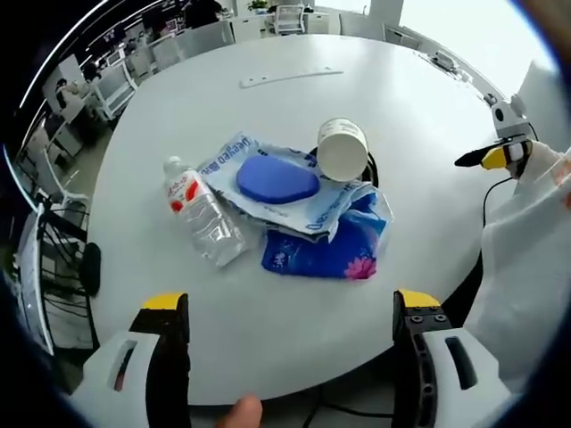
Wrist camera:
The camera is separated from point (x=132, y=211) by 9.7in.
The camera is separated from point (x=256, y=101) by 13.9in.
The camera is separated from the wrapper at (x=308, y=209) by 7.2in.
The camera is separated from point (x=155, y=99) by 16.4in.
The camera is separated from point (x=185, y=298) by 3.6in.
The camera is separated from the round white table at (x=268, y=321) by 7.4in.
Looking through the camera, point (x=394, y=195) is about 9.9in away.
